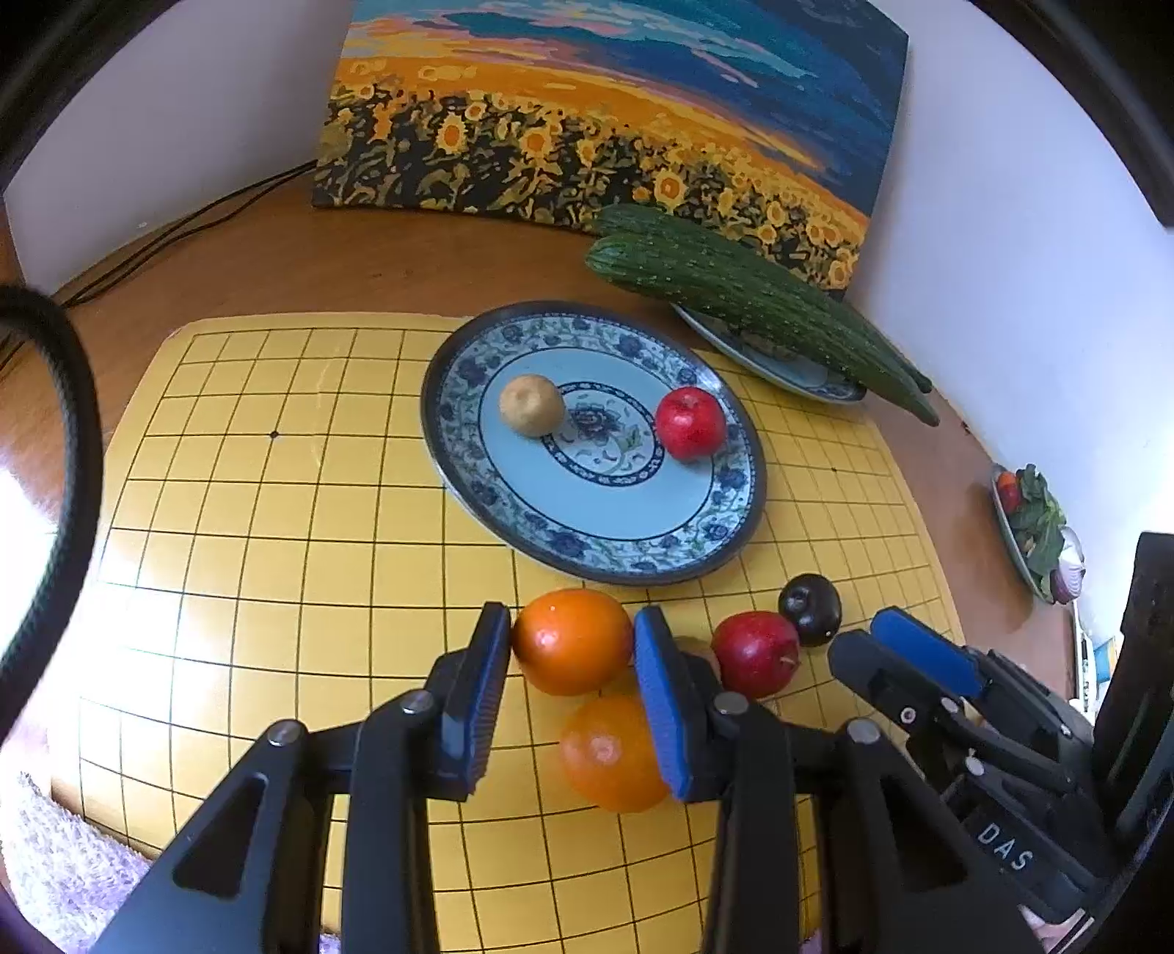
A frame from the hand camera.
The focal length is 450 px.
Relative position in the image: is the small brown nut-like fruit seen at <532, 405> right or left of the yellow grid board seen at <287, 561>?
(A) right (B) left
(A) right
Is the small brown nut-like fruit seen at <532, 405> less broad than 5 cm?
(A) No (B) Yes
(B) Yes
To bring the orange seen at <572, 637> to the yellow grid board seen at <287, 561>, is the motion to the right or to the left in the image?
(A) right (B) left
(B) left
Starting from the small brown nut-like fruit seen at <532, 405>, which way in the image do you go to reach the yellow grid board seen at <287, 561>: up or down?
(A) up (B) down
(B) down
